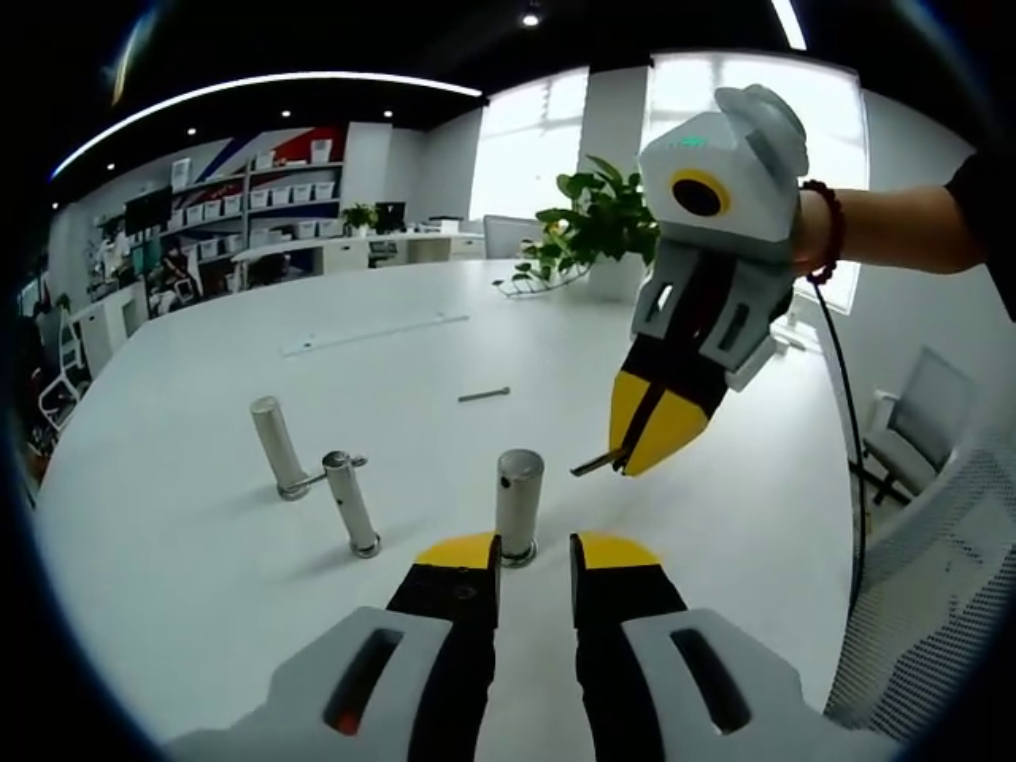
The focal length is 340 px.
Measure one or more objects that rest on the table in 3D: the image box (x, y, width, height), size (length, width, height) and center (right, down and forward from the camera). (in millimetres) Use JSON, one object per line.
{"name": "silver metal cylinder", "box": [322, 451, 59, 108], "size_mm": [18, 11, 64], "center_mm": [-74, 63, 142]}

